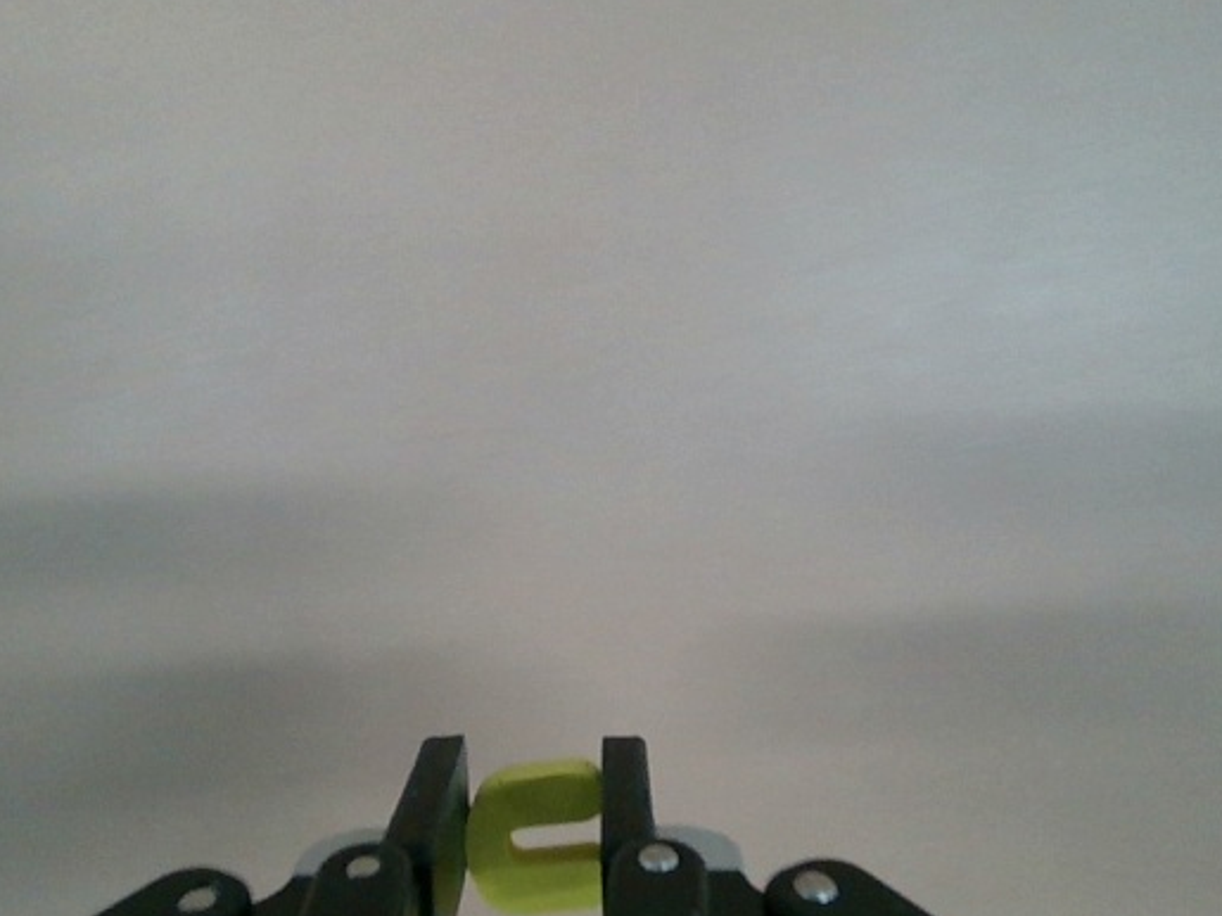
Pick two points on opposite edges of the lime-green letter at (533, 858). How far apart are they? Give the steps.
Physical size ≈ 2.4 cm
Edge pixels: (533, 762), (533, 914)
Size in the image = 914 - 762 = 152 px
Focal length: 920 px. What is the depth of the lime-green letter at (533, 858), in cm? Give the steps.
Depth = focal length · physical size / size in the image = 920 · 2.4 / 152 = 14.5 cm
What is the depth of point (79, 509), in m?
0.310
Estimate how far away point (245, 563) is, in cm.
31.0
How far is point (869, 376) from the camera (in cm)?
30.7
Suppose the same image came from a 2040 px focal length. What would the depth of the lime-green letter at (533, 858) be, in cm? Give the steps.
Depth = focal length · physical size / size in the image = 2040 · 2.4 / 152 = 32.2 cm
